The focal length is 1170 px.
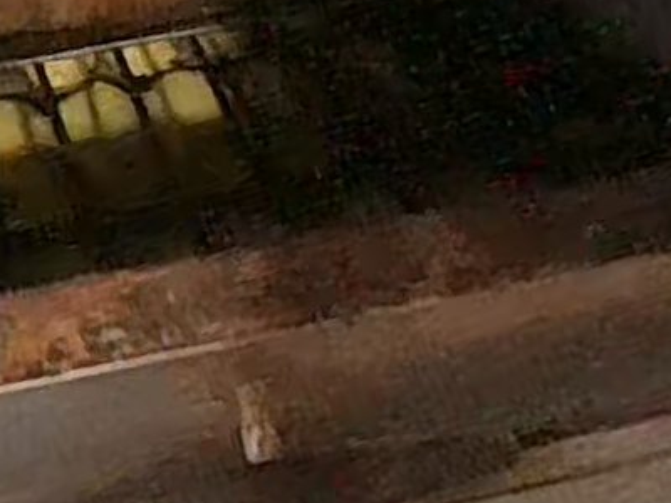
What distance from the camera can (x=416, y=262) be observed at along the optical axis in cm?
96.8

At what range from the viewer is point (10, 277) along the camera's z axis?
888 millimetres

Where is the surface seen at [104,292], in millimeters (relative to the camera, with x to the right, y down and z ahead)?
(-79, 14, 397)

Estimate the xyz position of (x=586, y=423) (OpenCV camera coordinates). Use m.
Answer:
(0.188, 0.128, 0.956)

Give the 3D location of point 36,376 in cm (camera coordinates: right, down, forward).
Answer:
(-9.9, 4.1, 38.3)

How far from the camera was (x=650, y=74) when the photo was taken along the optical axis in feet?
2.696

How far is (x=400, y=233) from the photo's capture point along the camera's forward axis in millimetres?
966

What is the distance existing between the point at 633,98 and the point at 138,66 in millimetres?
407

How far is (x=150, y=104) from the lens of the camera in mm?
941

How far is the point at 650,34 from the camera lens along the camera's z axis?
31.86 inches

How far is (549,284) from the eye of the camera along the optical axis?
931mm

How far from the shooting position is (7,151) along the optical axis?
34.58 inches

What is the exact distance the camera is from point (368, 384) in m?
0.997
